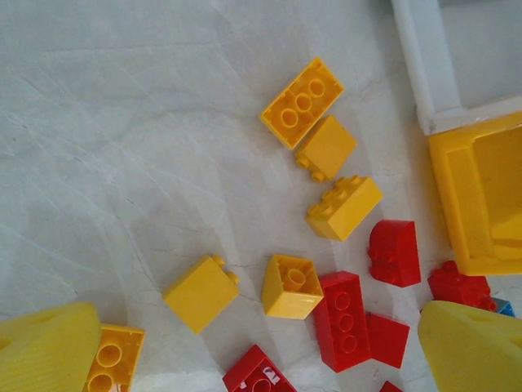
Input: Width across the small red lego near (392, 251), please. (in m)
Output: 0.035
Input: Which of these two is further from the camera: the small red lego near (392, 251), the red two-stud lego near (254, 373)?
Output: small red lego
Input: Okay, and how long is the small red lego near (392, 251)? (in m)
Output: 0.050
